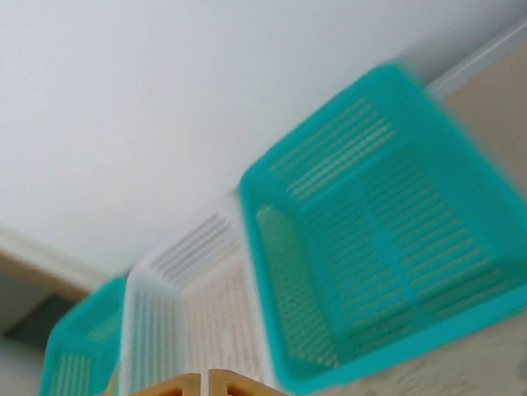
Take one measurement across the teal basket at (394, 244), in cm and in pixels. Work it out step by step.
True size ≈ 26.0 cm
Edges: (256, 271), (495, 170)
Size in pixels = √((495 − 256)² + (271 − 170)²) = 259 px
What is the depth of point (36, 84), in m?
0.60
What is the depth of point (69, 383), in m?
0.83
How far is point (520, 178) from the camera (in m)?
0.45
